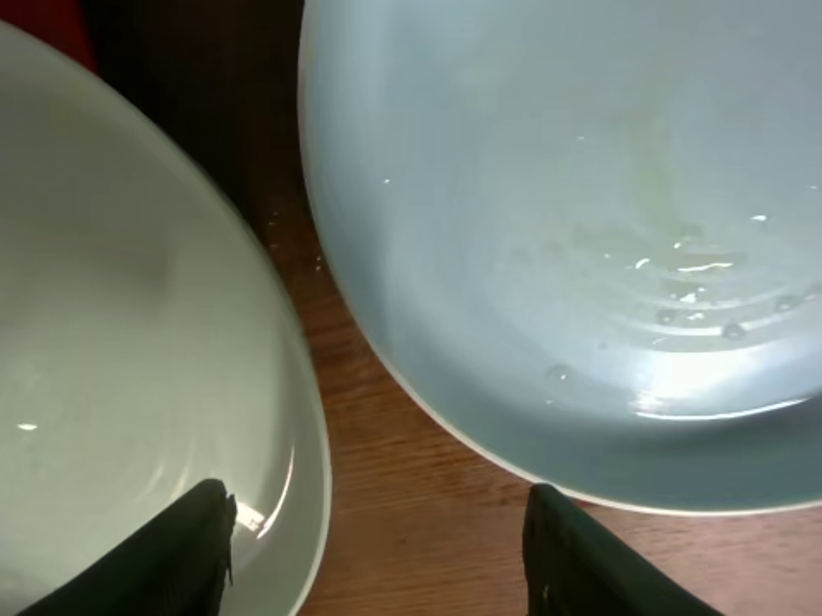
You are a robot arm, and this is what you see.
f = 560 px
Forward distance along the gripper's axis, fingertips to the plate @ (615, 177)? (Unit: cm) Roughly is fine. Don't use digits.
six centimetres
Exercise: find the lateral displacement from the fingertips to the plate @ (615, 177). (Unit: cm) Roughly is fine. Don't use digits.
right: six centimetres
How far above or below the gripper's pointing line is the plate @ (615, 177) in the wrist camera image? (Unit: cm) Roughly is fine. Don't use digits.
up: four centimetres
